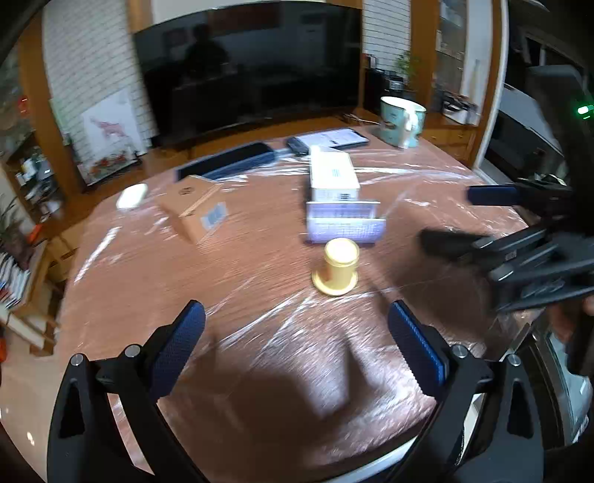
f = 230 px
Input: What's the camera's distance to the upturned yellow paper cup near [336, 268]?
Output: ~166 mm
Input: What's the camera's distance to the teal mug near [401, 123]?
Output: ~331 mm
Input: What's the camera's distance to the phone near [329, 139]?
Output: ~371 mm
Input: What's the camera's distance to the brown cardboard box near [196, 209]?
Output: ~215 mm
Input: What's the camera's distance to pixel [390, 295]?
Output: ~187 mm
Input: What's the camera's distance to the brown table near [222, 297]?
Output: ~194 mm
